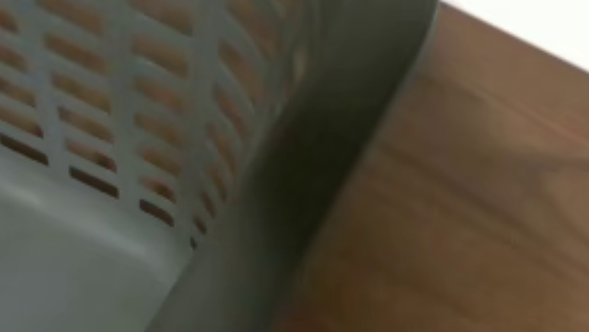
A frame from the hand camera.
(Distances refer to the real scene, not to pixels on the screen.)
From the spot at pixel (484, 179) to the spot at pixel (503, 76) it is 8.3 centimeters.
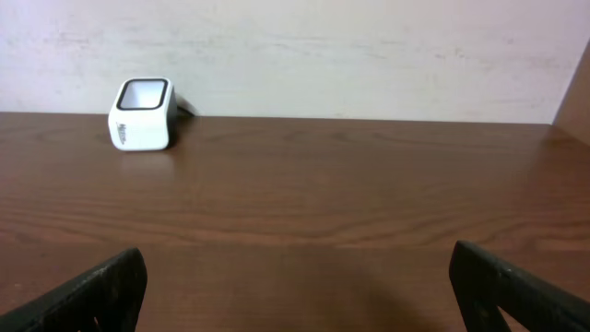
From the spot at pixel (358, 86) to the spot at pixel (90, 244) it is 49.0 centimeters.
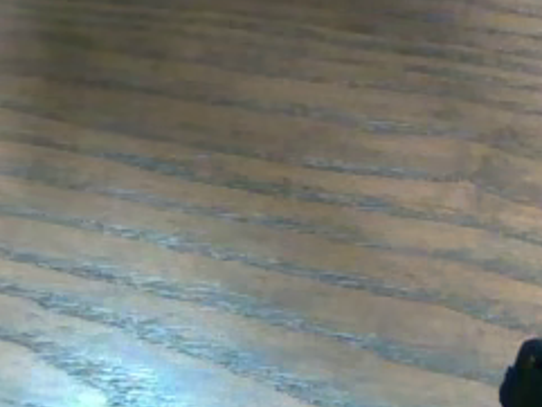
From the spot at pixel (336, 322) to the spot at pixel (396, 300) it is 1.7 centimeters.
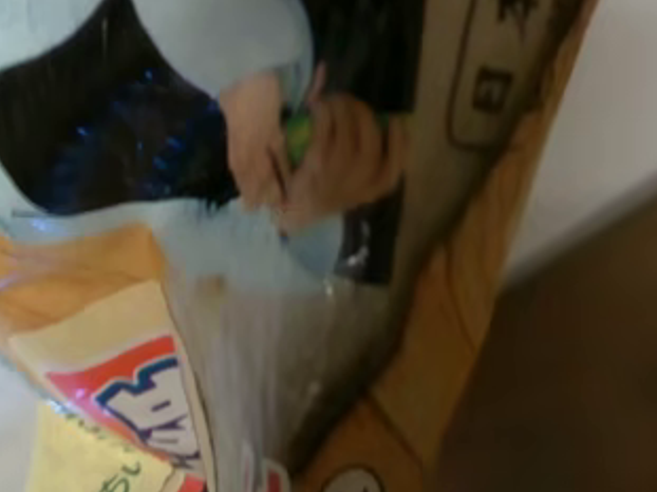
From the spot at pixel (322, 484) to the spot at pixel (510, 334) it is 27.0 centimeters.
